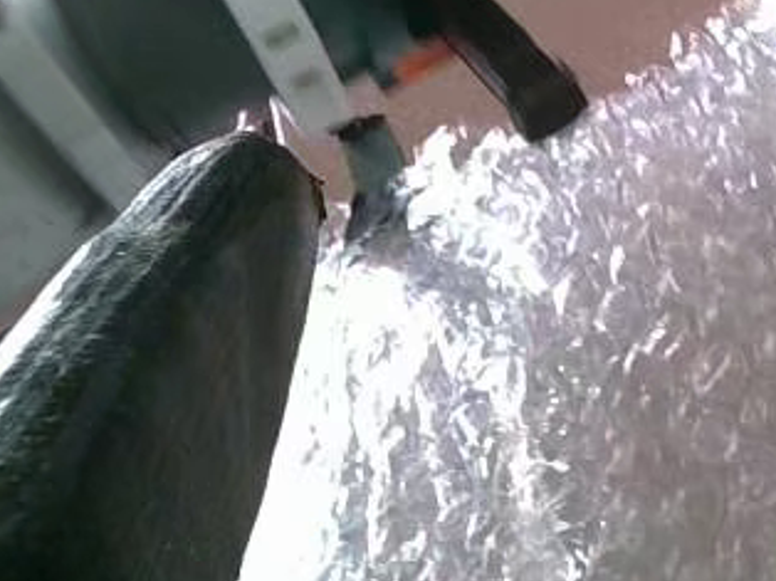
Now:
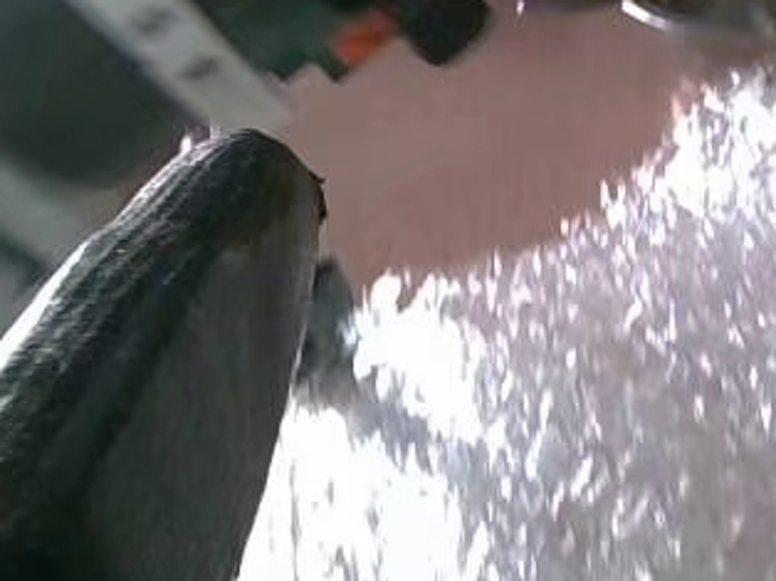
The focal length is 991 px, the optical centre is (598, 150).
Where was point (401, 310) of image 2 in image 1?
[456, 166]
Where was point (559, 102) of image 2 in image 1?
out of view
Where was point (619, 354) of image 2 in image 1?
[694, 208]
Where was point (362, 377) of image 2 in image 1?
[416, 229]
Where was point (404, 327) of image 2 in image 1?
[460, 182]
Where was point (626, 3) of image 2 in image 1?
out of view
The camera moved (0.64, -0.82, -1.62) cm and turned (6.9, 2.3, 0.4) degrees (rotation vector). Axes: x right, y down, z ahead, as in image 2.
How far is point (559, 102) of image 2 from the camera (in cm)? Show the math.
In image 1: out of view, so can't triangulate
Depth ≈ 31.4 cm
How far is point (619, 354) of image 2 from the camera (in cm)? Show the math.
In image 1: (694, 208)
Lens distortion: small
With the camera's turn undone = (694, 208) rotated by (-6.9, -2.3, -0.4) degrees = (656, 328)
Shift in x = 656 - 619 = 37 px
Pixels from centre = 656 - 598 = 58 px
Depth = (focal length · move right - pixels from centre · move ahead) / shift = (991 · 0.64 - 58 · (-1.62)) / 37 = (634.24 - (-93.96)) / 37 = 728.2 / 37 = 19.7 cm
